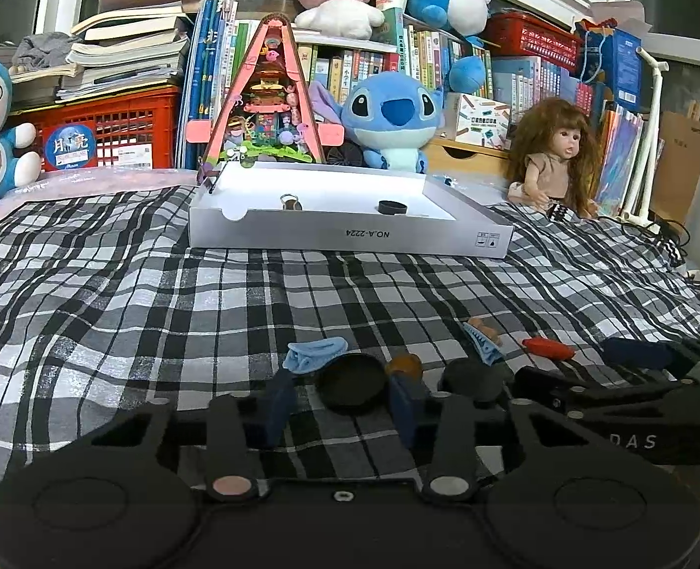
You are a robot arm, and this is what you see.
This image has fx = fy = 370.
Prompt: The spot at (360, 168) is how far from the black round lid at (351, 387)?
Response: Straight line: 39.8 centimeters.

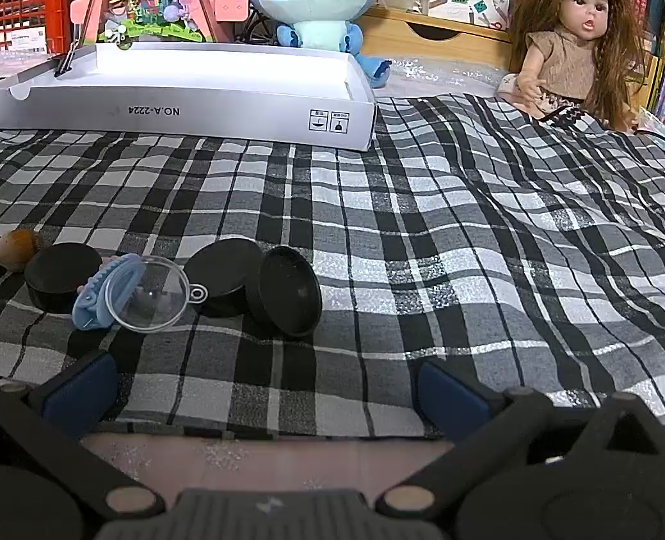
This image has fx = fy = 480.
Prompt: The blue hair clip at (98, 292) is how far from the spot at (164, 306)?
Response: Straight line: 2.5 centimeters.

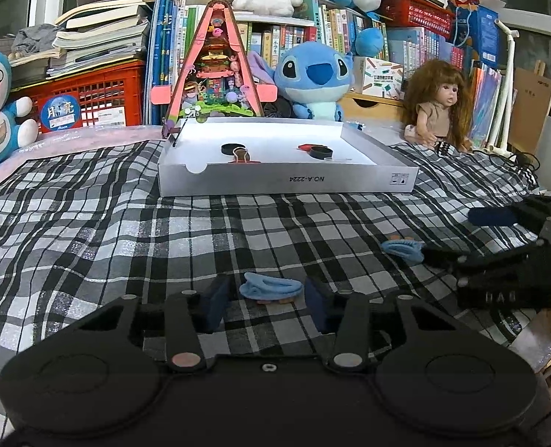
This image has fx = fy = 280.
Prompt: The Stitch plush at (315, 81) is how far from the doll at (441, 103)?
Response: Straight line: 33.0 centimeters.

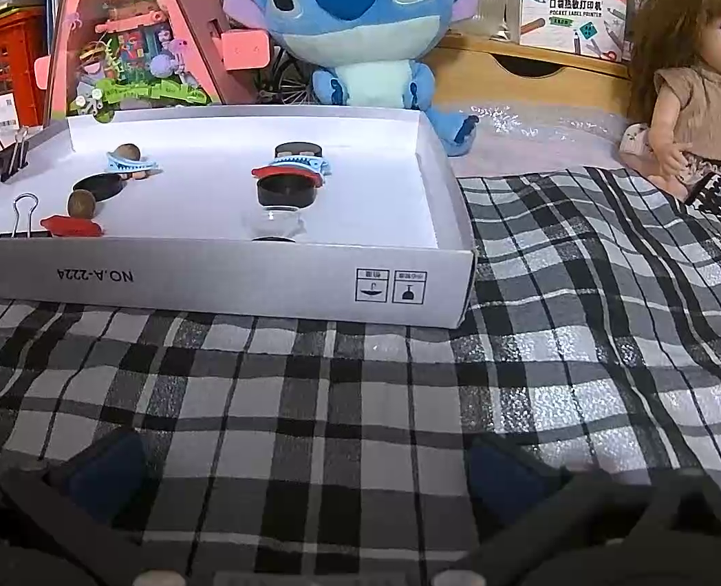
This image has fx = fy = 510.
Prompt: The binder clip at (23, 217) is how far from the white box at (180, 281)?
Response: Straight line: 15.9 centimeters.

